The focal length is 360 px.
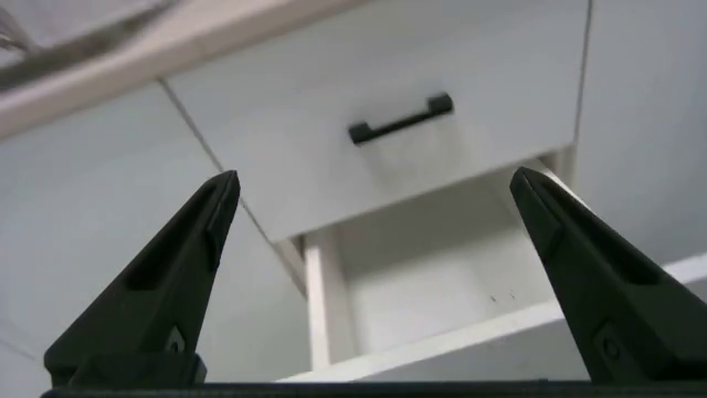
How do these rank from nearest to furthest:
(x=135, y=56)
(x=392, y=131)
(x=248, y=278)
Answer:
1. (x=135, y=56)
2. (x=392, y=131)
3. (x=248, y=278)

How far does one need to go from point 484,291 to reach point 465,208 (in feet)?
0.53

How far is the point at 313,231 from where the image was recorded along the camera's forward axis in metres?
0.47

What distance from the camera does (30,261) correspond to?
0.40m

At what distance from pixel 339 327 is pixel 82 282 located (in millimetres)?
314

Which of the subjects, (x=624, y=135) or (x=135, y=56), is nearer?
(x=135, y=56)

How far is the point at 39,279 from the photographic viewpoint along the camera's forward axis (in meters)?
0.42

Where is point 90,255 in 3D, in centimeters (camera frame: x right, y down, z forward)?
(-29.9, 6.1, 40.7)

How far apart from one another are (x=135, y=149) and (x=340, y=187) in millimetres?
204

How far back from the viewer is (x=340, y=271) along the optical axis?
55.9cm

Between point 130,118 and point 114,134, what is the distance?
0.078ft

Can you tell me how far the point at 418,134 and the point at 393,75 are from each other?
6.8 cm

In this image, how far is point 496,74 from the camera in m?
0.35

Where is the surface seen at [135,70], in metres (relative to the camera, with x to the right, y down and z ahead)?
(-0.173, -0.105, 0.285)

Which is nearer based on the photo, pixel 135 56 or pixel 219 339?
pixel 135 56

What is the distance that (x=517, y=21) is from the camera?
1.050 feet

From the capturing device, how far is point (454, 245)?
1.851 ft

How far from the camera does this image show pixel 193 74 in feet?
1.01

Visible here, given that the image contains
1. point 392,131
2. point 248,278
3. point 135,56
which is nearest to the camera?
point 135,56

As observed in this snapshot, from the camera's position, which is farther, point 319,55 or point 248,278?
point 248,278

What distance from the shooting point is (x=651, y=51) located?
0.36 meters

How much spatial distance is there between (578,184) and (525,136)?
0.12m

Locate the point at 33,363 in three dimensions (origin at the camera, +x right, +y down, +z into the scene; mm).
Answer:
(-452, 228, 506)
